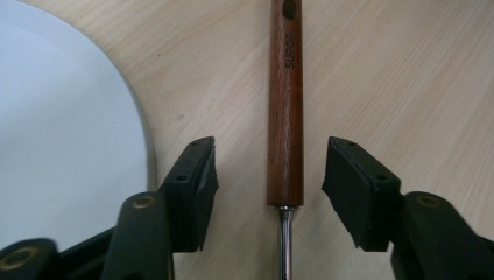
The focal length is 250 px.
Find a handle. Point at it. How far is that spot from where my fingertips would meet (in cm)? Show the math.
Where the fingertips would meet: at (268, 157), depth: about 11.4 cm
Handle: at (286, 117), depth: about 12.3 cm
Forward = object depth - fingertip depth = 12.3 - 11.4 = 0.9 cm
Right of the fingertips: about 0.9 cm
Down from the fingertips: about -1.9 cm
Distance = sqrt(forward^2 + right^2 + down^2) = sqrt(0.9^2 + 0.9^2 + (-1.9)^2) = 2.3 cm
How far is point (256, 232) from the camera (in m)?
0.123
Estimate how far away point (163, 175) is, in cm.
12.5
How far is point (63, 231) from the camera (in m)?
0.106
